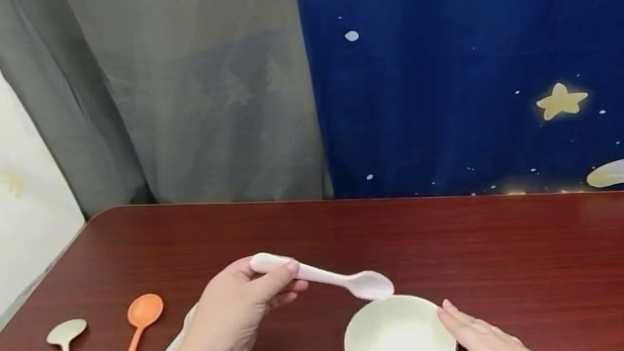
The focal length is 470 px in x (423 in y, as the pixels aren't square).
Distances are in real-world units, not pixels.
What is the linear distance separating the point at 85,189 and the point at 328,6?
1.716 ft

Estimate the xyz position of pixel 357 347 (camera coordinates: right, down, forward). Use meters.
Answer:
(0.051, 0.202, 0.513)

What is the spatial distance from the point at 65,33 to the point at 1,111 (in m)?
0.157

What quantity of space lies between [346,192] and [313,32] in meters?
0.323

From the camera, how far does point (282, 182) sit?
836 mm

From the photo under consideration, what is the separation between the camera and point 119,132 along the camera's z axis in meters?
0.864

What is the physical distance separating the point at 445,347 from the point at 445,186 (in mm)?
358

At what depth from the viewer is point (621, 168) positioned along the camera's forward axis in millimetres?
733

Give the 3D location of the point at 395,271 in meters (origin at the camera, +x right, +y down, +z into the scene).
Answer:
(0.120, 0.151, 0.668)

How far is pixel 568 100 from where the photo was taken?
2.130 ft

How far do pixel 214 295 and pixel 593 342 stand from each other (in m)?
0.440

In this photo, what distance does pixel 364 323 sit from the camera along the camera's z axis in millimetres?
535

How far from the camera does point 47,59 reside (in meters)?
0.755

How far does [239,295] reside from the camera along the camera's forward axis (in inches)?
18.08

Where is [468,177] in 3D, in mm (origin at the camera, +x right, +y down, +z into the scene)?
(270, 5, 781)

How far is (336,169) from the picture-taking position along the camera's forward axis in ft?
2.615

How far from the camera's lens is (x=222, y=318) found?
1.459 ft
